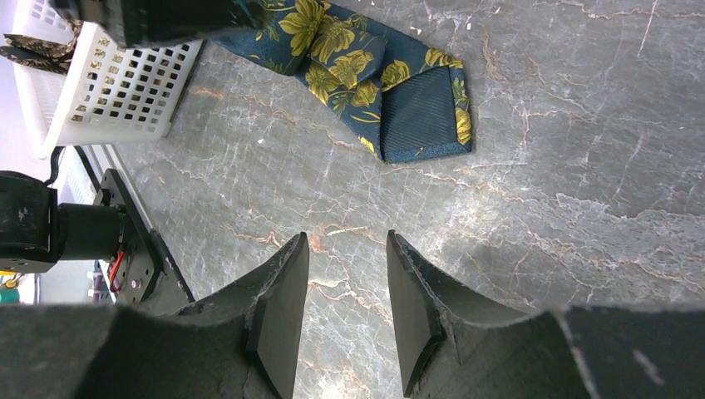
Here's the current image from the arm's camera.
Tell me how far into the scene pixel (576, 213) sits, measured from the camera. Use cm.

16.0 centimetres.

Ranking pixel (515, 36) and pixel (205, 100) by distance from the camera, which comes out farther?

Pixel (205, 100).

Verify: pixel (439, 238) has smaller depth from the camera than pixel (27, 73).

Yes.

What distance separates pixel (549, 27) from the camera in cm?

17.4 centimetres.

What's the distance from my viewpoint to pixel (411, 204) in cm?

20.9 centimetres.

